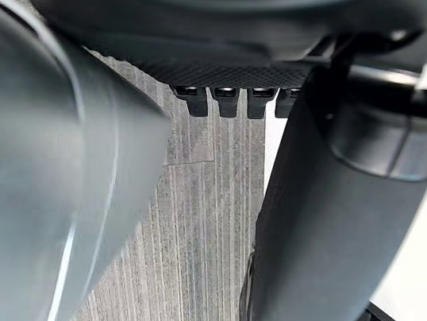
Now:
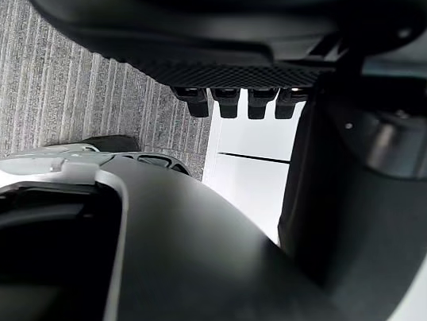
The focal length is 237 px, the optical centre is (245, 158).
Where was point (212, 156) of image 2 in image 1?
hidden
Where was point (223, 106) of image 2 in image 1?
on the gripper
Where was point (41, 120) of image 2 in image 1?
hidden
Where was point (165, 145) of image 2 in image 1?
hidden
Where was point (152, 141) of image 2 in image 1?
hidden
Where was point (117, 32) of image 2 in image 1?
on the gripper
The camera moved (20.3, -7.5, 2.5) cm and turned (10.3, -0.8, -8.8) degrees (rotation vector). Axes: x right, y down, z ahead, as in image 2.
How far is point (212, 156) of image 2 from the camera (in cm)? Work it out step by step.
In image 1: hidden, so can't triangulate
Depth ≈ 60.9 cm
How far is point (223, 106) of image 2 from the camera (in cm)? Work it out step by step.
In image 1: it moves with the camera, so can't triangulate
Depth ≈ 14.6 cm
